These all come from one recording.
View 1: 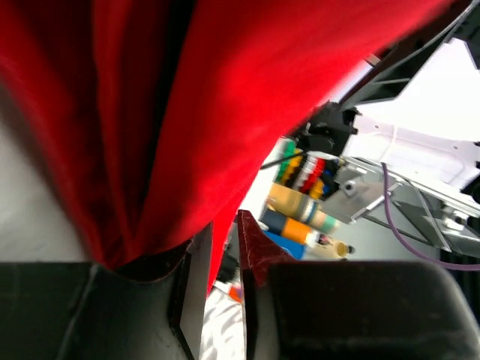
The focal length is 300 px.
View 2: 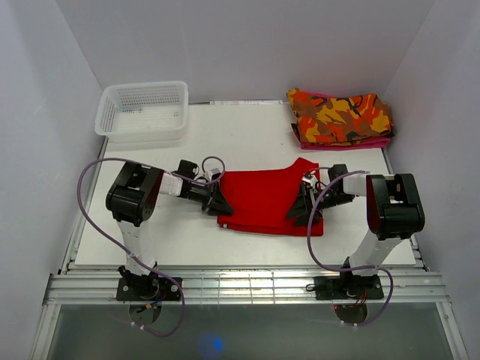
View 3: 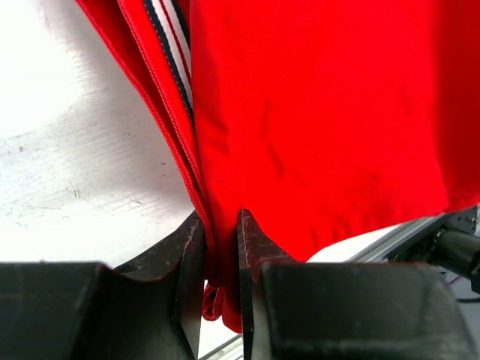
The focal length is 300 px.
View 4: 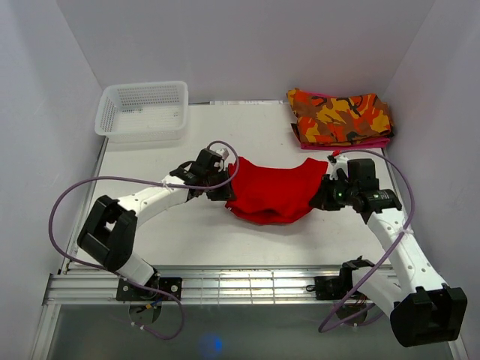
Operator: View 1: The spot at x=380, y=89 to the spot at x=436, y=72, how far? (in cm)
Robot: 50.2 centimeters
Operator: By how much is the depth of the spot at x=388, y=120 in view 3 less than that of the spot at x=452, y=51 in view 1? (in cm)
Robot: 37.1 centimeters
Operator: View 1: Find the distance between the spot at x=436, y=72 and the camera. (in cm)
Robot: 65.5 centimeters
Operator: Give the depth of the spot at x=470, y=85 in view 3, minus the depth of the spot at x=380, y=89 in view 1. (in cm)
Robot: -5.3 centimeters
